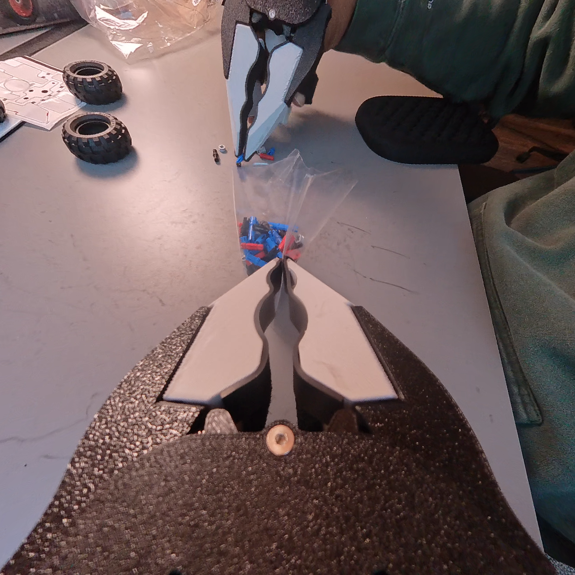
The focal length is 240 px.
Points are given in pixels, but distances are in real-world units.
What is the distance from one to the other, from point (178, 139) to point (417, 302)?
0.304 m

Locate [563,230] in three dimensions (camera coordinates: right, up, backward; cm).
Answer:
(22.1, 4.6, -19.3)

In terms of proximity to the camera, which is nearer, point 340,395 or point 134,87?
point 340,395

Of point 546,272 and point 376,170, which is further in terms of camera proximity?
point 376,170

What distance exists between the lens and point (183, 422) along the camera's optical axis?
59 millimetres

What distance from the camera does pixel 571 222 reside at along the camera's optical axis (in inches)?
7.50

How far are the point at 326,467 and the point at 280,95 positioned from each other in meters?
0.274

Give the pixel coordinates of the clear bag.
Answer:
[274, 217]

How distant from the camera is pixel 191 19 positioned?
38.7 centimetres

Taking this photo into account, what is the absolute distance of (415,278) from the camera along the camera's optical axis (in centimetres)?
21.7

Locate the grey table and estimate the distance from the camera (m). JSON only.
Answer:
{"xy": [124, 248], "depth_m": 0.200}

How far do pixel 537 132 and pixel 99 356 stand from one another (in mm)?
2967

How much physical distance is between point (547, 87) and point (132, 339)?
0.503 metres

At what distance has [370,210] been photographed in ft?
0.829

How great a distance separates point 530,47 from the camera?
0.273 meters

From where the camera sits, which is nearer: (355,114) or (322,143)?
(322,143)

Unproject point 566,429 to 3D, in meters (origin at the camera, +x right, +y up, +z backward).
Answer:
(0.179, -0.091, -0.154)

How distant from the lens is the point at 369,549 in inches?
1.52

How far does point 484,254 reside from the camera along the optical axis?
0.234 metres
